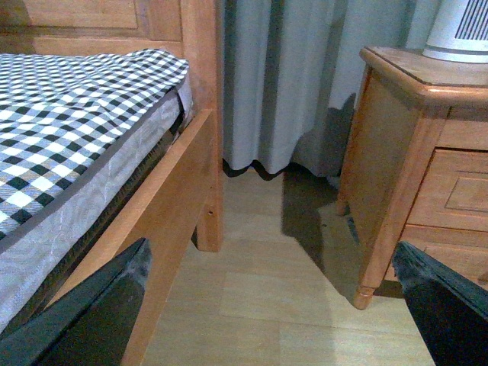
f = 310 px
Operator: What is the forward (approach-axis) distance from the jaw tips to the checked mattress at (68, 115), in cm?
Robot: roughly 19.7 centimeters
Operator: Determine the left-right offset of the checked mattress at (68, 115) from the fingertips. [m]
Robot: left: 0.171 meters
